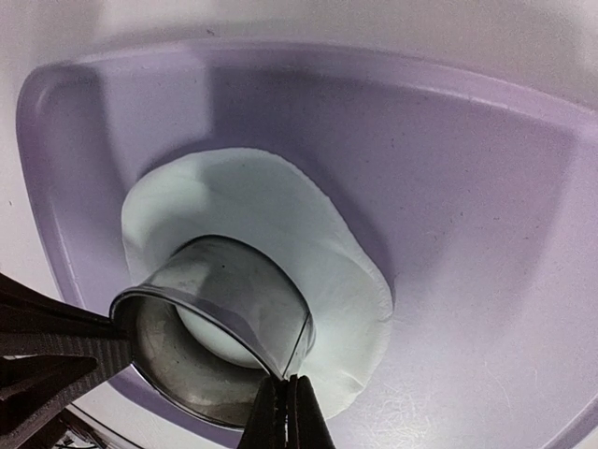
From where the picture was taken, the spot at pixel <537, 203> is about 2.9 in away.
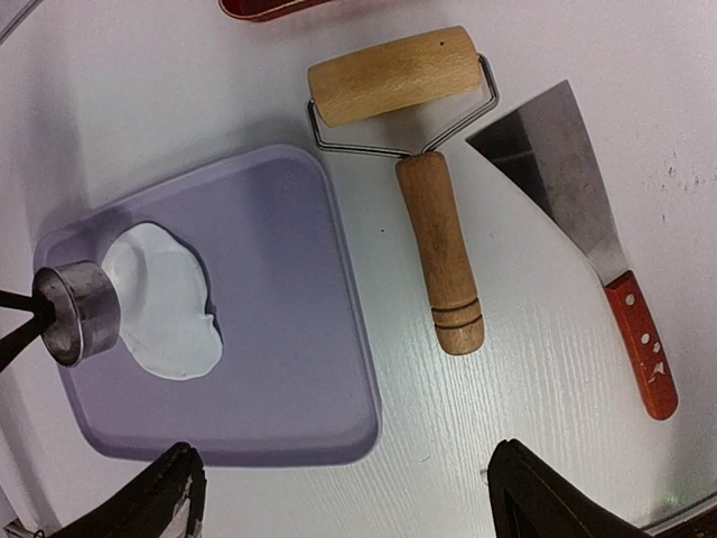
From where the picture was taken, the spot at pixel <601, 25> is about 7.5 in away.
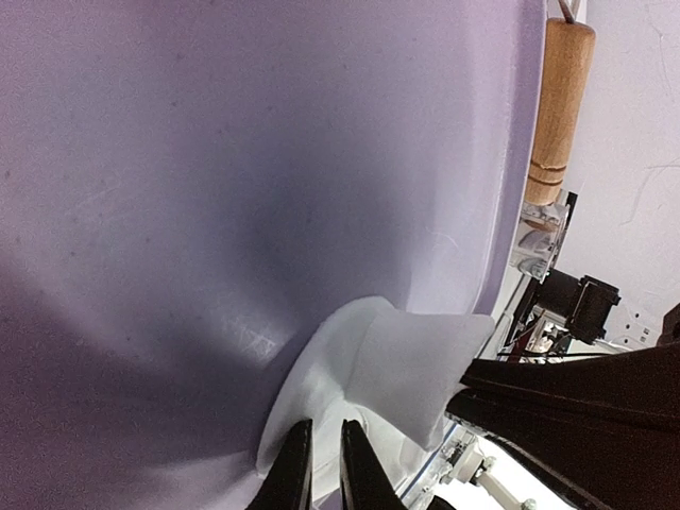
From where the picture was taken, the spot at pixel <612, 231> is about 20.2 in away.
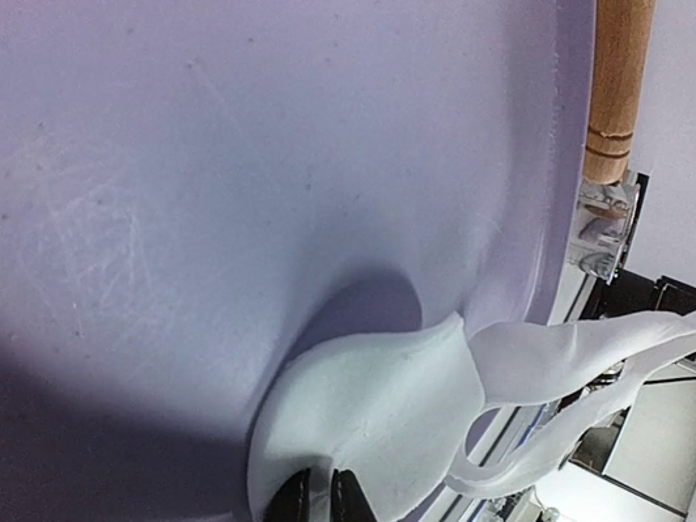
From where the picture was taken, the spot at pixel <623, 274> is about 18.2 in away.
